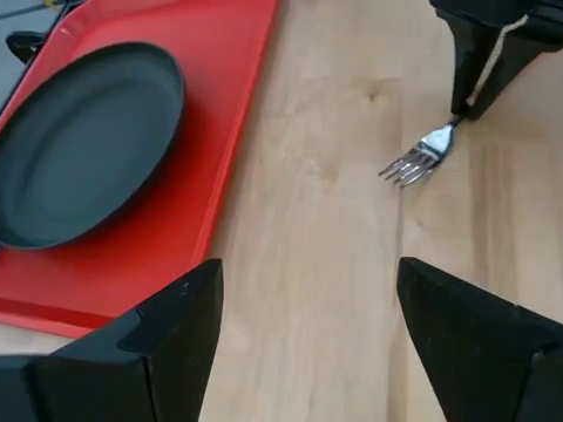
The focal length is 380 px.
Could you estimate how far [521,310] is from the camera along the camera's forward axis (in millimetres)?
73

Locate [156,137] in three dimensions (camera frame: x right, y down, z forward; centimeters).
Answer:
(-12.3, -7.2, 37.3)

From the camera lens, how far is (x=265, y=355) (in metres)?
0.25

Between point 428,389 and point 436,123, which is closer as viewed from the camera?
point 428,389

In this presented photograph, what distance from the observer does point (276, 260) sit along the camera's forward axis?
0.28 metres

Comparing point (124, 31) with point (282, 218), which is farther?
point (124, 31)

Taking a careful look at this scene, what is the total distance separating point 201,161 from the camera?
0.35m

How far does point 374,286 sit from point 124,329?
20.8 centimetres

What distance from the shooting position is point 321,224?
0.937ft

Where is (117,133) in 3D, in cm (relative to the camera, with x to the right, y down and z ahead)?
(-17.4, -8.3, 40.1)

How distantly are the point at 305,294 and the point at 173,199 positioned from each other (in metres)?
0.15

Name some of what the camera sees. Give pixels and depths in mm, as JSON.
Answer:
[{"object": "tines", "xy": [414, 165], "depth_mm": 283}]

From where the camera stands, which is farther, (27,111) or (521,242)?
(27,111)

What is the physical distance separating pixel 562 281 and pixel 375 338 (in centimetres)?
11.1

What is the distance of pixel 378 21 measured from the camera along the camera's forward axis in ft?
1.20

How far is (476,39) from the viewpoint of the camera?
0.24 meters

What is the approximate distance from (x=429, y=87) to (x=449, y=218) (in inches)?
4.71

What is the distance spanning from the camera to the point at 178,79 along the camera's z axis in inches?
14.56
